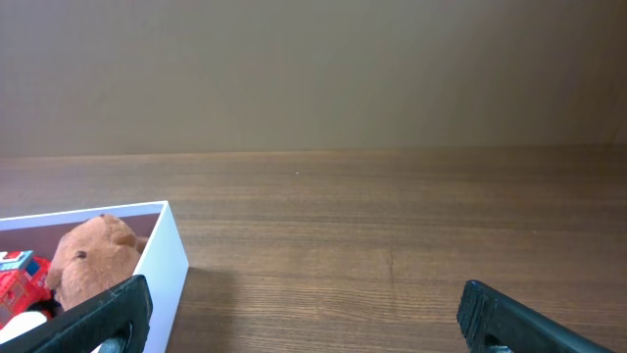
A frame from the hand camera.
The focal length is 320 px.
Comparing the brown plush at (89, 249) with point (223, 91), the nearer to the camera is the brown plush at (89, 249).
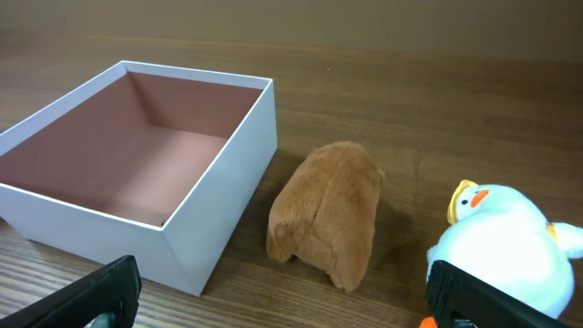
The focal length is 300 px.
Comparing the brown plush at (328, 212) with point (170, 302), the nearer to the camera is the brown plush at (328, 212).
